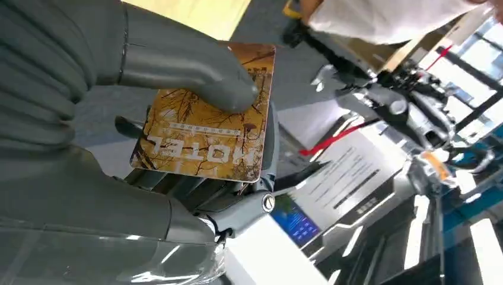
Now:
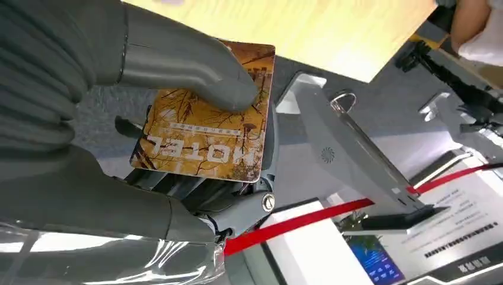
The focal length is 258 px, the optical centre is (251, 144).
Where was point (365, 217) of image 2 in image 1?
hidden
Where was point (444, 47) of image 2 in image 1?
hidden
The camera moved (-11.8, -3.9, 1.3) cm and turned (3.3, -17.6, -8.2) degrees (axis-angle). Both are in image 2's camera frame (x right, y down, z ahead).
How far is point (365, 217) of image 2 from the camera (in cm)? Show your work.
In image 1: hidden, so can't triangulate
Depth by eye ≈ 132.9 cm
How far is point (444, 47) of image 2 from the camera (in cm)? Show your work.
In image 1: hidden, so can't triangulate
Depth by eye ≈ 219.6 cm
